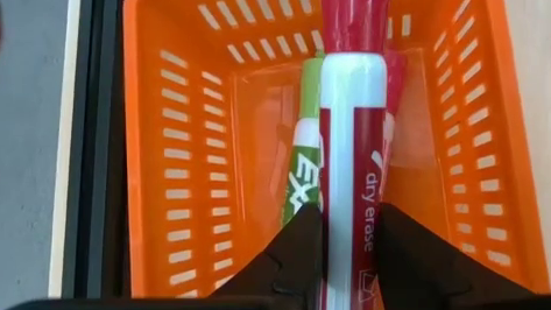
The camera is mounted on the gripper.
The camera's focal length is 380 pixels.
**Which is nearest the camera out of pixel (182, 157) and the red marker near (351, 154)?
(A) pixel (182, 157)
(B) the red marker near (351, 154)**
(B)

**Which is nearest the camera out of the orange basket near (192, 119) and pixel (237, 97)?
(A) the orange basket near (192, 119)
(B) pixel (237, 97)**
(A)

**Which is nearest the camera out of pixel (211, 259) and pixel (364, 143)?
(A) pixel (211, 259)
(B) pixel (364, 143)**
(B)

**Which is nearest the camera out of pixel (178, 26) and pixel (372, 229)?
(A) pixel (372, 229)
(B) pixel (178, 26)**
(A)

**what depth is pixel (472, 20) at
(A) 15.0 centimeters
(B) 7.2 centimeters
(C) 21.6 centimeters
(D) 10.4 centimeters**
(D)

